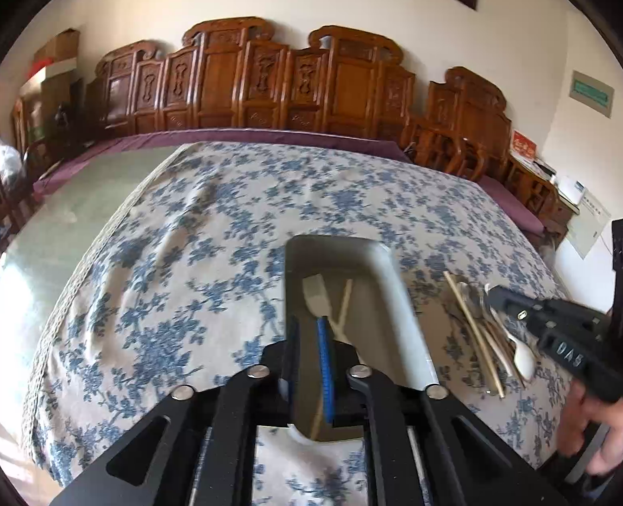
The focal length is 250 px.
Depth reading at the spot at [169, 138], in millimetres?
994 mm.

Straight-line distance, the pale wooden chopstick at [342, 306] to the point at [317, 298], in millimetres?
31 mm.

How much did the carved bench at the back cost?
The photo can't tell me what the bench cost.

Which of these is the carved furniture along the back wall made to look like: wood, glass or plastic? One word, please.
Wood

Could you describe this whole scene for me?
A table with a blue and white floral cloth holds a grey tray with utensils in it, and more utensils lie in a pile to its right. Black gripper jaws reach in from the bottom, and a hand is visible at the right edge. Behind the table is a carved wooden bench with purple cushions against a pale wall.

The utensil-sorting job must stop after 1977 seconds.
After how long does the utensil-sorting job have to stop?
It has to stop after 1977 seconds.

camera to the point at [317, 298] distance pls
Use millimetres.
269 mm.

